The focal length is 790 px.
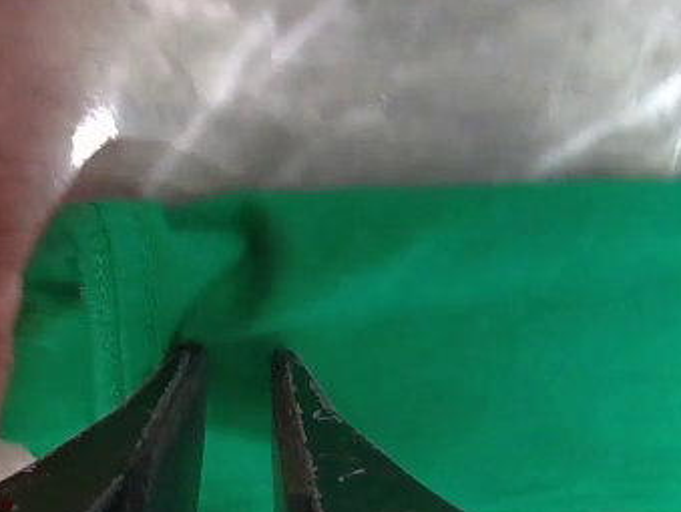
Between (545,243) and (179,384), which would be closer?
(179,384)

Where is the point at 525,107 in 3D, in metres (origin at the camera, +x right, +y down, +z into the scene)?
(0.031, -0.025, 0.138)

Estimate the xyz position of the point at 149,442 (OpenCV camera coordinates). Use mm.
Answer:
(-23, 23, 94)

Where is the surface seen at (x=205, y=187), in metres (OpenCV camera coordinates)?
(-0.024, -0.012, 0.138)

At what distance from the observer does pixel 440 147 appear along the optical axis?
0.456 ft

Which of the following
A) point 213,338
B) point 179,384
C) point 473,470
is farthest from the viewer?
point 473,470

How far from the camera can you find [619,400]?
163 millimetres

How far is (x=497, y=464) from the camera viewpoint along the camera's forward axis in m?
0.166

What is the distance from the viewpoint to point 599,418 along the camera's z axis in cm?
16.5

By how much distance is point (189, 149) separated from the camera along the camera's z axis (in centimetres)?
13.4

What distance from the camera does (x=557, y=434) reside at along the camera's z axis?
16.5 centimetres

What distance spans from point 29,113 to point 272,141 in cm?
4.1

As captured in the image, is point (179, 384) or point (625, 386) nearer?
point (179, 384)

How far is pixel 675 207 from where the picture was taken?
0.147 meters

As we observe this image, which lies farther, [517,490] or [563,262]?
[517,490]

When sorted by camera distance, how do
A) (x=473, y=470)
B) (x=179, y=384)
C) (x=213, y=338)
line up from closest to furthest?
(x=179, y=384), (x=213, y=338), (x=473, y=470)

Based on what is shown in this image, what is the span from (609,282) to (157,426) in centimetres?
9.1

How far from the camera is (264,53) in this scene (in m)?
0.129

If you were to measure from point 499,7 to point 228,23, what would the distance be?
44mm

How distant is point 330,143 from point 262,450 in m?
0.063

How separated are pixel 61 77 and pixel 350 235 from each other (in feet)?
0.184

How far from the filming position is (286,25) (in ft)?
0.417

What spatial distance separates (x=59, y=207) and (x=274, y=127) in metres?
0.041
